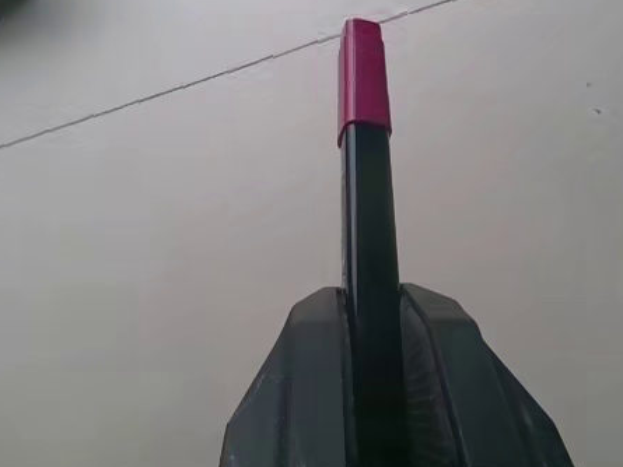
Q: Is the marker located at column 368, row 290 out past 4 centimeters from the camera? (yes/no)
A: yes
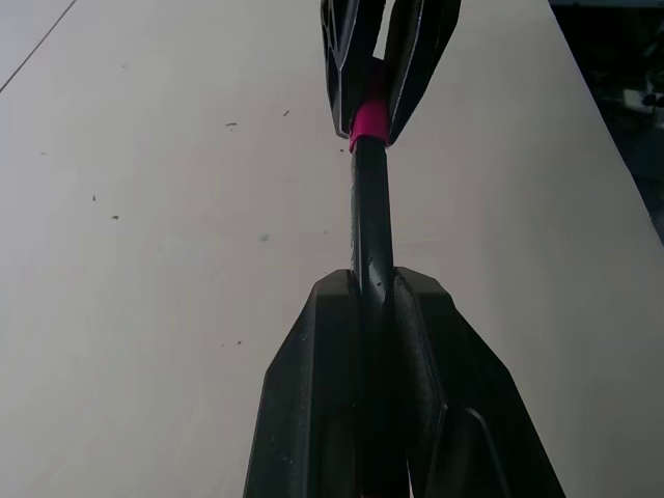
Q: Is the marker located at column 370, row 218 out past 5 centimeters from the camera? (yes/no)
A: yes
